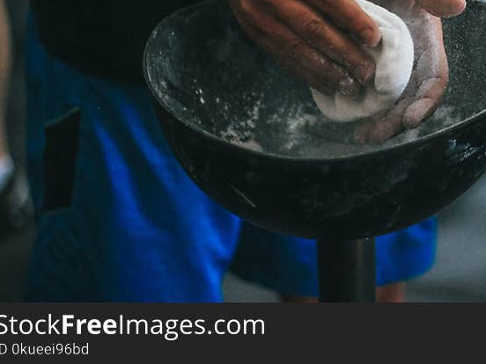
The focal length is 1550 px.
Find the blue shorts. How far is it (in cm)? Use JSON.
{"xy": [149, 207], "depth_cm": 158.0}
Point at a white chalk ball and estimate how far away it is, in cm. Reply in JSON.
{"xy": [385, 70], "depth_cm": 133.4}
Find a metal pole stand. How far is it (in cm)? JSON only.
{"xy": [346, 270], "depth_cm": 141.5}
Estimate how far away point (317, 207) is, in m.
1.225
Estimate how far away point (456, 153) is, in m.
1.228
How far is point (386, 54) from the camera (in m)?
1.333
